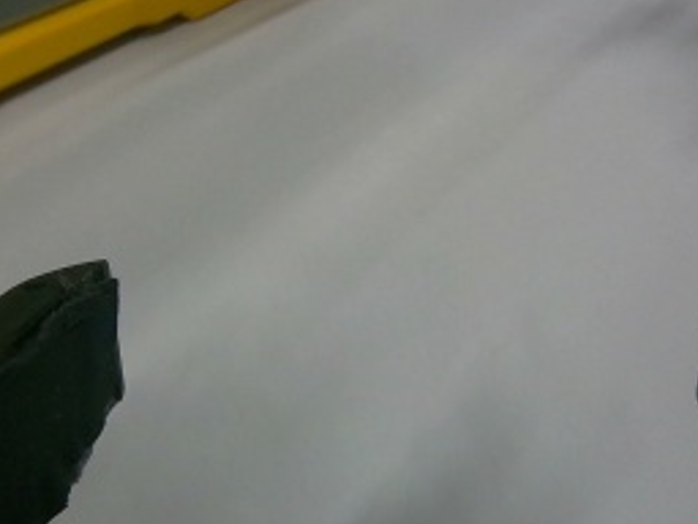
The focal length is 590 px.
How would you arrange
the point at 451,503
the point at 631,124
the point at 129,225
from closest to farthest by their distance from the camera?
the point at 451,503 → the point at 129,225 → the point at 631,124

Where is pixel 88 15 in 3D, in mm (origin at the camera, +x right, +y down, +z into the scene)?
(-116, -110, 263)

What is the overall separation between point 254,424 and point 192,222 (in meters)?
0.085

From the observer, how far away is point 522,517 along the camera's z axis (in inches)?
6.43

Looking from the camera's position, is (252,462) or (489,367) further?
(489,367)

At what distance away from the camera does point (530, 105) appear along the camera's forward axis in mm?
291

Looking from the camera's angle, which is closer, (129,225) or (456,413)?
(456,413)

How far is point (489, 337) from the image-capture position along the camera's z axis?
20.1cm

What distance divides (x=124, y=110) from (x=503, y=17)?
0.221 metres

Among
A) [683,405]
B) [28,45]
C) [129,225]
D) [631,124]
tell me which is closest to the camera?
[683,405]

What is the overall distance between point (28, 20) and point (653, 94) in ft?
0.989

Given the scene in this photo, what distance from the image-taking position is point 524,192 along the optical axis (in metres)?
0.250

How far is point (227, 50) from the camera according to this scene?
29.7cm

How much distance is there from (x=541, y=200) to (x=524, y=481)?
12.2 cm

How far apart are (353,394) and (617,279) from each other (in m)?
0.114

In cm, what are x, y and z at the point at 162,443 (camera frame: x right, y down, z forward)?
(-5.3, 5.1, 16.7)

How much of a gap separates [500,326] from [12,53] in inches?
8.75

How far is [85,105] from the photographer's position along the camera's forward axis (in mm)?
260

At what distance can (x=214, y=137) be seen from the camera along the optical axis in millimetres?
254

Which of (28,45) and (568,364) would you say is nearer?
(568,364)

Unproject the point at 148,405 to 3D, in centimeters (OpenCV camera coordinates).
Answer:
(-5.9, 4.2, 17.4)

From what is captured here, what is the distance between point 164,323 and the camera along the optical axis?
0.192 metres

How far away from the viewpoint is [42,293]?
3.18 inches
